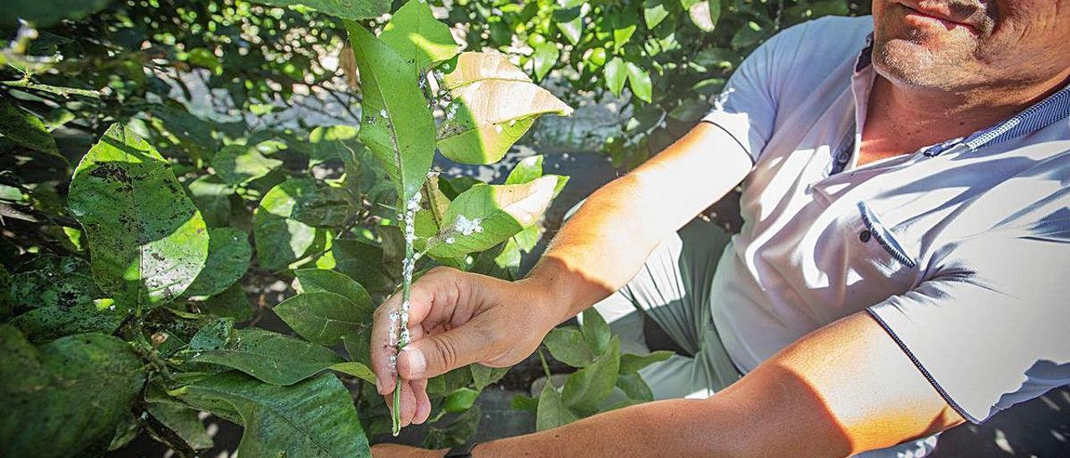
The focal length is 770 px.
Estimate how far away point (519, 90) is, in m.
0.548
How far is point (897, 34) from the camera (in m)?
0.748
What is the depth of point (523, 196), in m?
0.578
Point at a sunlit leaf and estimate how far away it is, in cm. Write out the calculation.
Pixel: (136, 221)
Endpoints: (104, 134), (168, 300)
Apparent span = √((168 - 104)² + (300 - 134)²) = 178 px
Physical span ≈ 12.0 cm
Distance from the camera = focal length × physical span / apparent span = 770 × 12.0 / 178 = 51.9 cm
